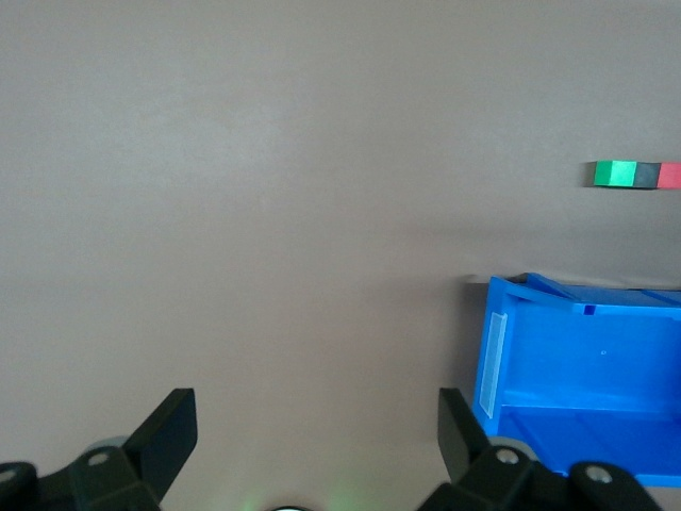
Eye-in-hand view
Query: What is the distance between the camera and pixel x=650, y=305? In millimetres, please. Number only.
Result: 504
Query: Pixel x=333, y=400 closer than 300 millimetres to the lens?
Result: No
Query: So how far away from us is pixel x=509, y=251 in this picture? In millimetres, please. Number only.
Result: 621
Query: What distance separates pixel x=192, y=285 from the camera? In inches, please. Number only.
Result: 24.9
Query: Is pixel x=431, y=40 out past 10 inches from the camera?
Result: Yes
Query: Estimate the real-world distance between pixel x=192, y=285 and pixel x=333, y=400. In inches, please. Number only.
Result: 11.4
